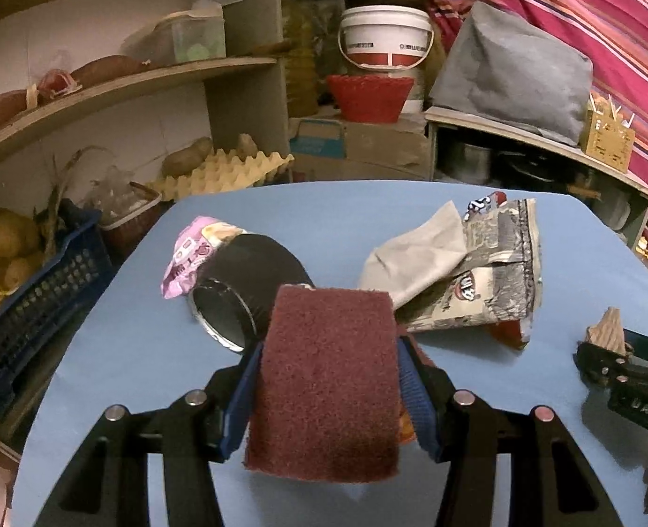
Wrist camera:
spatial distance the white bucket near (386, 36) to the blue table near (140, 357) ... 37.1 in
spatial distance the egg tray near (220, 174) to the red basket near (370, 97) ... 15.9 in
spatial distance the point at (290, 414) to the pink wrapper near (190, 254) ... 7.0 in
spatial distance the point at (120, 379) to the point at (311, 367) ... 6.8 in
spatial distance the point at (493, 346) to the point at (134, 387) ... 10.5 in
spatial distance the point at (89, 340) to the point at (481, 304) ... 12.5 in
